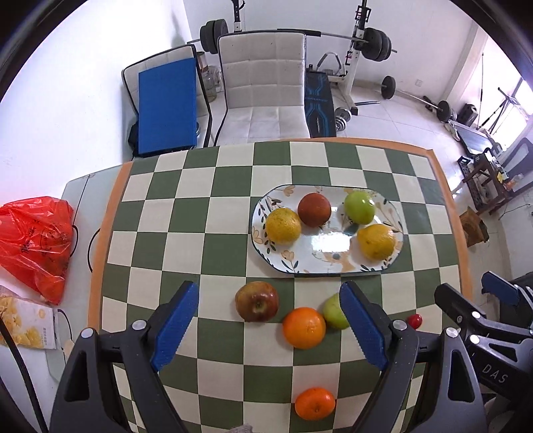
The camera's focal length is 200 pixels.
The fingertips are 20.6cm off the tabletop.
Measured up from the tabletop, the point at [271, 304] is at 5.0cm.
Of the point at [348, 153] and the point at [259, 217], the point at [348, 153] is lower.
